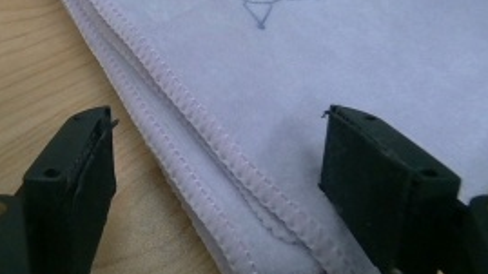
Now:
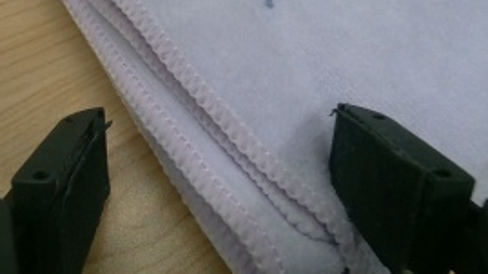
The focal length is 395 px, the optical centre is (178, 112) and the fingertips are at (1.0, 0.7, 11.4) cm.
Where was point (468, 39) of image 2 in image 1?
[448, 54]
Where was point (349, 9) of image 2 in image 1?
[335, 30]
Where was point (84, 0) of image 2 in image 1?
[96, 31]
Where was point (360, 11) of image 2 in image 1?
[345, 32]
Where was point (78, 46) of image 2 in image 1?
[94, 71]
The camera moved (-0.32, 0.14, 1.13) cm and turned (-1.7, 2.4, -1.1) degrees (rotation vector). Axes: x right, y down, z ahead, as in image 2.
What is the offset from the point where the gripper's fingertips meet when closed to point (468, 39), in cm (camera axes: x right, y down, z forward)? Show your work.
Match in image 1: (448, 54)
Lens distortion: small
Without the rotation = (448, 54) rotated by (1.7, -2.4, 1.1) degrees = (427, 49)
Disparity in x = 427 - 468 = -41 px
Pixels from centre = 427 - 178 = 249 px
Depth = (focal length × move right - pixels from centre × move ahead) / disparity = (395 × (-0.32) - 249 × 1.13) / (-41) = (-126.4 - 281.37) / (-41) = -407.77 / (-41) = 9.9 cm
Right of the camera = (x - centre x) × depth / focal length = (468 - 178) × 9.9 / 395 = 7.3 cm
Down from the camera = (y - centre y) × depth / focal length = (39 - 112) × 9.9 / 395 = -1.8 cm
From the fingertips = (right, down, depth) - fingertips = (7.3, -1.8, 9.9) - (1.0, 0.7, 11.4) = (6.3, -2.5, -1.5) cm
Is that point where the fingertips would close? no
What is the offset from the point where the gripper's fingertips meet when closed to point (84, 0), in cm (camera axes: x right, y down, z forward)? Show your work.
Match in image 1: (96, 31)
Lens distortion: small
Without the rotation = (96, 31) rotated by (1.7, -2.4, 1.1) degrees = (80, 16)
Disparity in y = 16 - 0 = 16 px
Pixels from centre = 16 - 112 = -96 px
Depth = (focal length × move down - pixels from centre × move ahead) / disparity = (395 × 0.14 - (-96) × 1.13) / 16 = (55.3 - (-108.48)) / 16 = 163.78 / 16 = 10.2 cm
Right of the camera = (x - centre x) × depth / focal length = (84 - 178) × 10.2 / 395 = -2.4 cm
Down from the camera = (y - centre y) × depth / focal length = (0 - 112) × 10.2 / 395 = -2.9 cm
From the fingertips = (right, down, depth) - fingertips = (-2.4, -2.9, 10.2) - (1.0, 0.7, 11.4) = (-3.4, -3.6, -1.2) cm
Is that point where the fingertips would close? no
